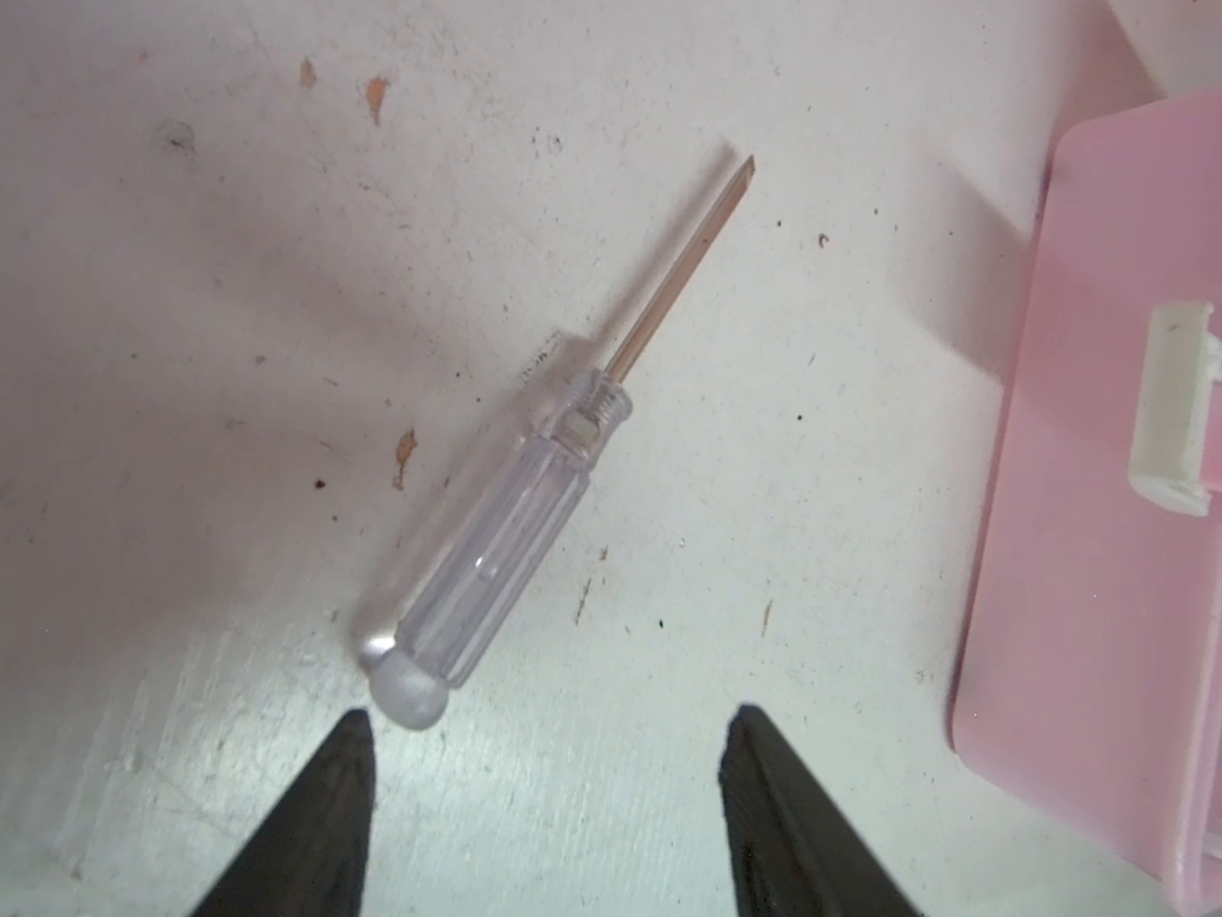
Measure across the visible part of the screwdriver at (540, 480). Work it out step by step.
Physical size ~ 15.1 cm
Endpoints: (390, 717), (744, 161)
Apparent size = sqrt((744 - 390)**2 + (717 - 161)**2) = 659 px
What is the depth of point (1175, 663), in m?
0.203
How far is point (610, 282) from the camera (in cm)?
15.5
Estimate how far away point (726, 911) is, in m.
0.190
